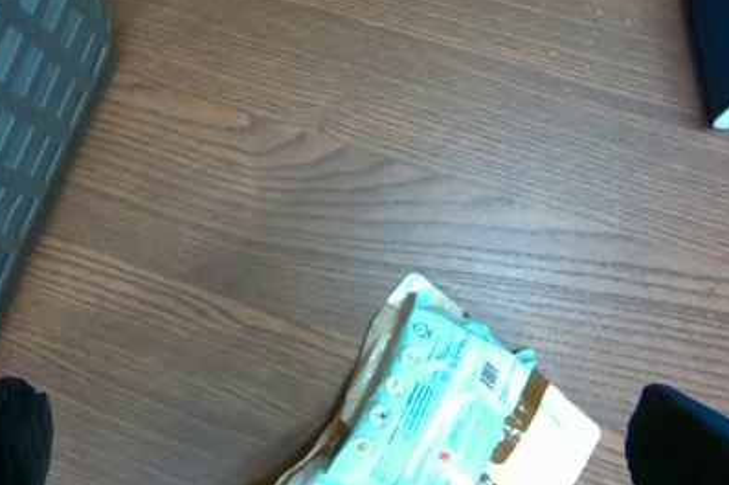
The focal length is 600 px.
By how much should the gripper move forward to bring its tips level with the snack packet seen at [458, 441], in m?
0.169 m more.
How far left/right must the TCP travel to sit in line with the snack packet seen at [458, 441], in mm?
Roughly 73 mm right.
